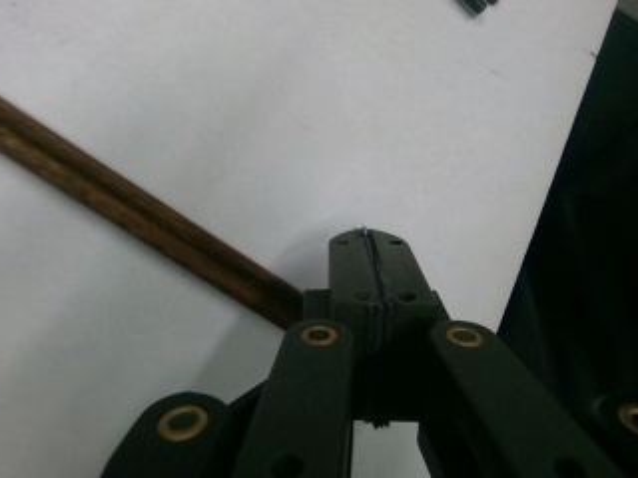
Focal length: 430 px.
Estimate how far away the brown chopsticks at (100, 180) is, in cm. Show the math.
Physical span: about 1.1 cm
Opposite edges: (85, 204), (109, 167)
Span in the image = sqrt((109 - 85)^2 + (204 - 167)^2) = 44 px
Distance = focal length * physical span / span in the image = 430 * 1.1 / 44 = 10.8 cm
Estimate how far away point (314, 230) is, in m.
0.12
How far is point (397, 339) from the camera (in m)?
0.07
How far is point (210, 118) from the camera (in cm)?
12.3
